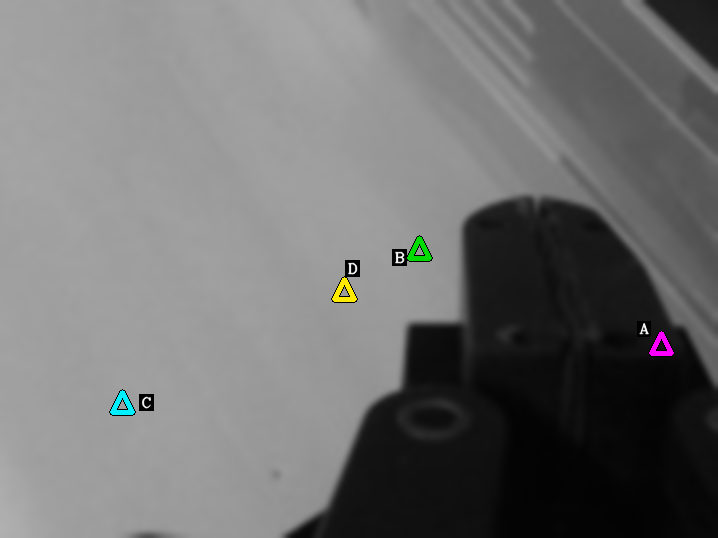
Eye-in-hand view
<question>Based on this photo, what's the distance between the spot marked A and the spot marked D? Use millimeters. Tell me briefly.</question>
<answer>Roughly 114 mm.</answer>
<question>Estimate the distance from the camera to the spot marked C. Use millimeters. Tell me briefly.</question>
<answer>Around 190 mm.</answer>
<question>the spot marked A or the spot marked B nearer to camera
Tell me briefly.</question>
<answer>Pretty sure it's the spot marked A.</answer>
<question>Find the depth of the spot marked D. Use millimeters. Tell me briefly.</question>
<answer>189 mm from the camera.</answer>
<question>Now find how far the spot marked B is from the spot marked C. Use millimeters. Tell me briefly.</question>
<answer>Around 67 mm, point to point.</answer>
